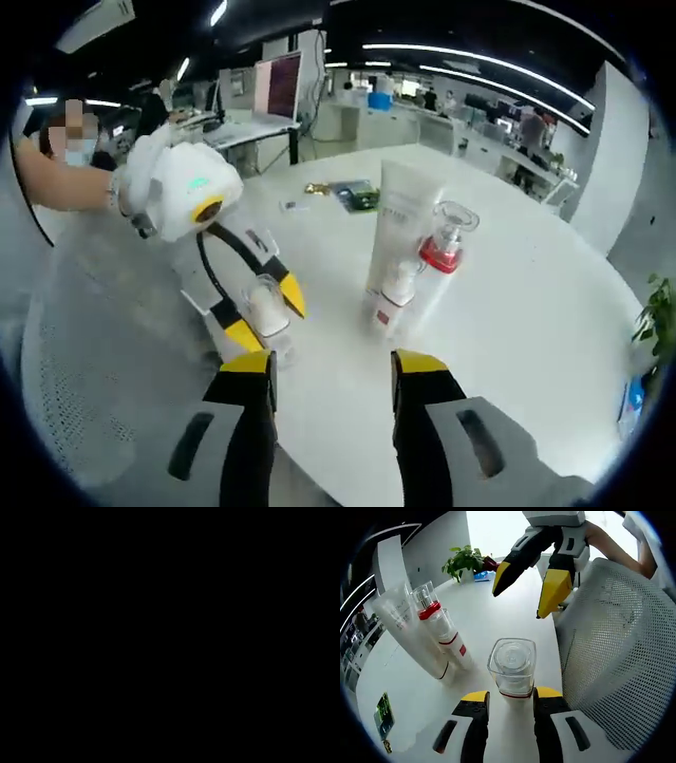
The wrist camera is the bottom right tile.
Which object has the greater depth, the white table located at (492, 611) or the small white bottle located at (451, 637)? the white table
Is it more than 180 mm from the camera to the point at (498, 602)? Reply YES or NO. YES
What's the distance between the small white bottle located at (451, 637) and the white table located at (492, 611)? approximately 23.0 cm
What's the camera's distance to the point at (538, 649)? approximately 21.8 cm
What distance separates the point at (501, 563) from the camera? approximately 12.9 cm
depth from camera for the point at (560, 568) approximately 7.5 cm
